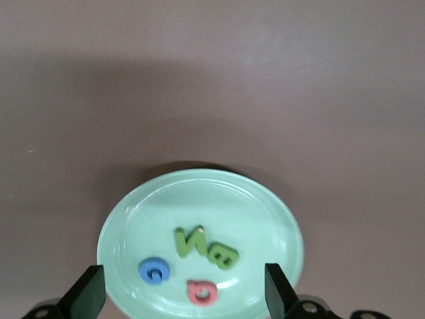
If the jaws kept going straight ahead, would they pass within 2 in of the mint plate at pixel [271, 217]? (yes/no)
No.
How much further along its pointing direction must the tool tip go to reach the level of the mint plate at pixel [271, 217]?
104 mm.
